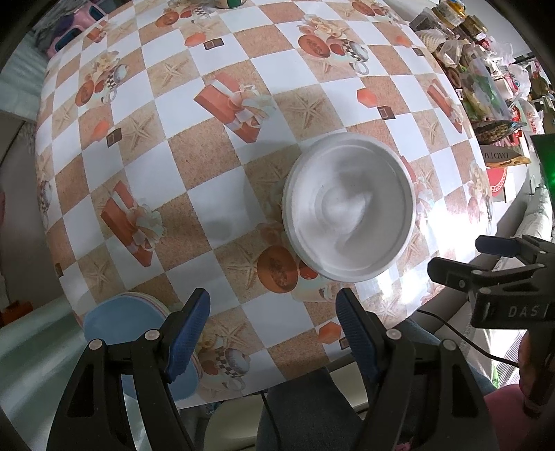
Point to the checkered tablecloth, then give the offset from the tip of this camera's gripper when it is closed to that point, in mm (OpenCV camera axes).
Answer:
(215, 173), offset (-64, -105, 88)

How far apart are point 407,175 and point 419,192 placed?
9.3 cm

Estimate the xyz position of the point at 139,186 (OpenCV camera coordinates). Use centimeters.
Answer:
(-15.9, -6.0, 20.9)

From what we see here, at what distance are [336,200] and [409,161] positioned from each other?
139mm

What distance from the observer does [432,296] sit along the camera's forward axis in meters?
0.266

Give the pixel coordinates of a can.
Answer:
(228, 3)

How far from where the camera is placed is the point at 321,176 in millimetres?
214

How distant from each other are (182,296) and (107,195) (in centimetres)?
16.2

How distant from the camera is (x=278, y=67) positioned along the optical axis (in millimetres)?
210

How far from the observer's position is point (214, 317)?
0.767 ft

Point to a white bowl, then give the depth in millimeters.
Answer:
(348, 207), 227 millimeters

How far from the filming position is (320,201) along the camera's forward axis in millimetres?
224

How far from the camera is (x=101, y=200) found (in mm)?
204

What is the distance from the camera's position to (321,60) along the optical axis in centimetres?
21.4

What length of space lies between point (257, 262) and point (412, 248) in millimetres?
214

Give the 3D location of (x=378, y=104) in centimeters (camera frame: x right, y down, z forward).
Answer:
(14.6, -18.5, 22.8)

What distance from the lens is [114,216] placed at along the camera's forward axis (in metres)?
0.208
